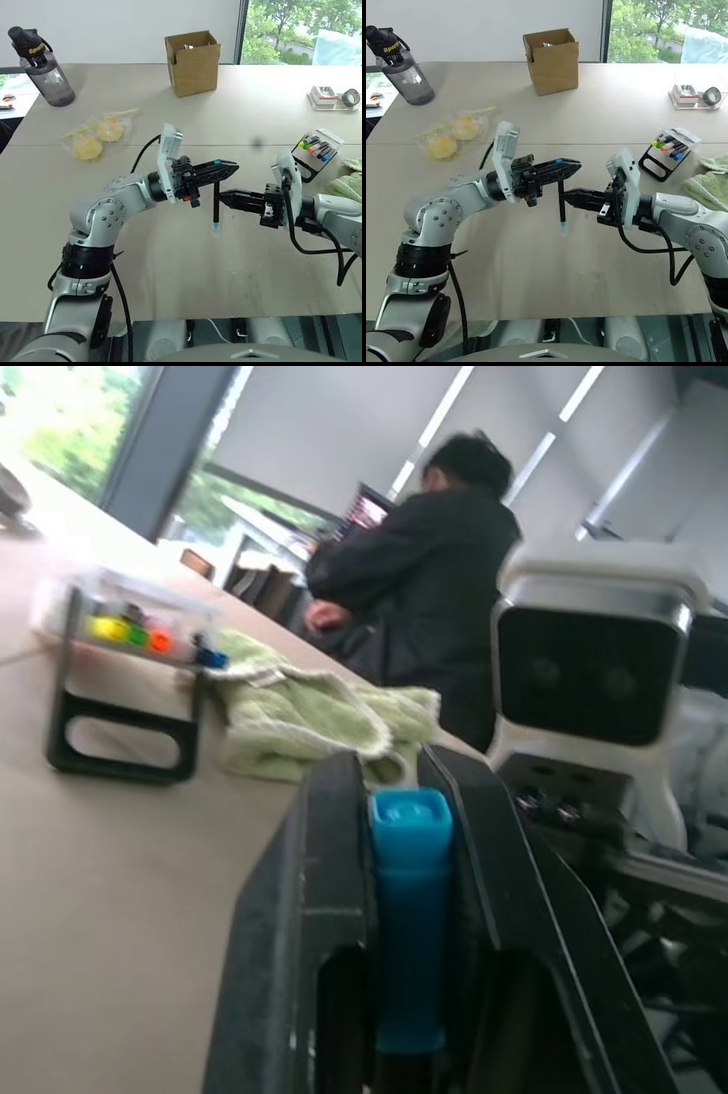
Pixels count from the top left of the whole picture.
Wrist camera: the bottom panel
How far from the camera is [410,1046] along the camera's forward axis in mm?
74

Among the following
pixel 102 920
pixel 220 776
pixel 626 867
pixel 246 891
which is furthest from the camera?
pixel 220 776

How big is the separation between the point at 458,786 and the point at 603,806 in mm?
101

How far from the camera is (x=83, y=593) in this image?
0.922 ft

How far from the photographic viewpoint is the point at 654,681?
0.139m

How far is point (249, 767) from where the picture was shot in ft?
1.171

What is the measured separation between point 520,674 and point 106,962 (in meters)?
0.168

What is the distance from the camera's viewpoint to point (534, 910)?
0.205ft

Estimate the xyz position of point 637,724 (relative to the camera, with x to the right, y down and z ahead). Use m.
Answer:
(0.066, -0.001, 0.149)

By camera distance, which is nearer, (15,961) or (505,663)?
(505,663)

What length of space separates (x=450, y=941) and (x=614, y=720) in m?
0.099

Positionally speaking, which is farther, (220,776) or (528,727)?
(220,776)

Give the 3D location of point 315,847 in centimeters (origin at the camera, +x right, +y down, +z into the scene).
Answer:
(-0.5, 1.3, 6.7)

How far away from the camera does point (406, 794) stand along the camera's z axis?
0.077 metres

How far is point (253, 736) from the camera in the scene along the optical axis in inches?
13.73

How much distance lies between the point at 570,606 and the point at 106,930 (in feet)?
0.622

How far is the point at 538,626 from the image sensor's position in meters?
0.144
